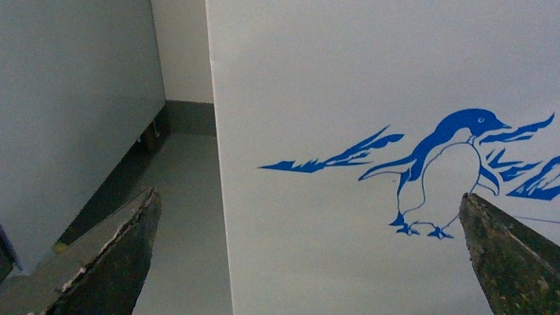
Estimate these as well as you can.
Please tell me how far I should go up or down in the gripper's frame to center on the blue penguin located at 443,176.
You'd move 11.4 cm down.

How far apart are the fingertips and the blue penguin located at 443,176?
I estimate 23.0 cm.

